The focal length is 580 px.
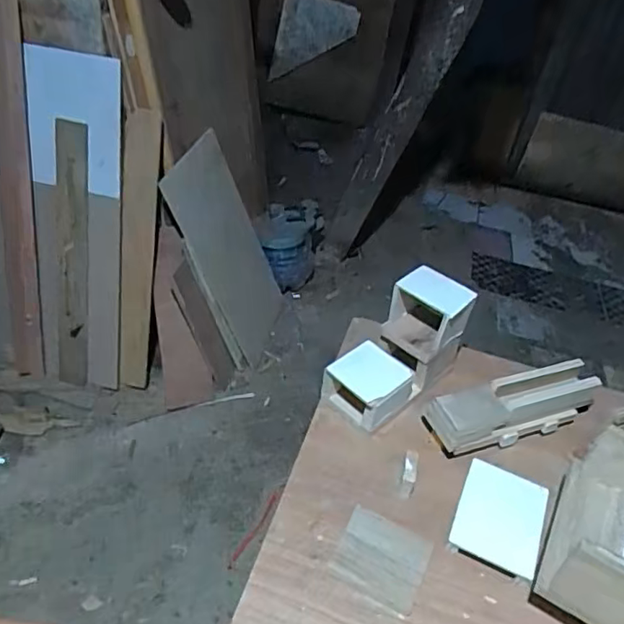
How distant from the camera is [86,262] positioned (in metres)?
1.601

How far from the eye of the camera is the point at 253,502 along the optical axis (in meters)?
1.551

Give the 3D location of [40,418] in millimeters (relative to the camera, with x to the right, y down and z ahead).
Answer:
(-764, 300, 1658)

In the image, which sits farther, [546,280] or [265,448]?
[546,280]

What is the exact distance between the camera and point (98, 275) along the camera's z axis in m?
1.624

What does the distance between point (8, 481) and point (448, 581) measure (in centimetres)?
123.5

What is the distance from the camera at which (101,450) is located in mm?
1612

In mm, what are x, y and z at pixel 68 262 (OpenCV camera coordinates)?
(-662, -136, 1599)

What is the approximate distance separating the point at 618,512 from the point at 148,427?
128.9 cm

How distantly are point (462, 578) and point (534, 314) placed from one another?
174.5 cm

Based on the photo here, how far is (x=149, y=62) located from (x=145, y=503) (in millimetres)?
1088

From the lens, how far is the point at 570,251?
105.86 inches

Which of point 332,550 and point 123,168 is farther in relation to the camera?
point 123,168

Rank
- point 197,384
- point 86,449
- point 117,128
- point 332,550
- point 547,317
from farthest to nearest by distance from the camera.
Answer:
point 547,317 → point 197,384 → point 86,449 → point 117,128 → point 332,550

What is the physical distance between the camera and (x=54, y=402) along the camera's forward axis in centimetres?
173.3

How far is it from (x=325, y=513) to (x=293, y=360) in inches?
45.07

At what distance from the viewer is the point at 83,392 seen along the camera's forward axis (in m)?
1.747

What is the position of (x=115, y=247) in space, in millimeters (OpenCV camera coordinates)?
(-537, -178, 1603)

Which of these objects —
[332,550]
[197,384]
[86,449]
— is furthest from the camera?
[197,384]

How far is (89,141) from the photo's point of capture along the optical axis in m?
1.446

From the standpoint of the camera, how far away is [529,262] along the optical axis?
2.551m

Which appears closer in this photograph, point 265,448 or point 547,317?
point 265,448

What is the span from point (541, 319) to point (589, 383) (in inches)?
56.29
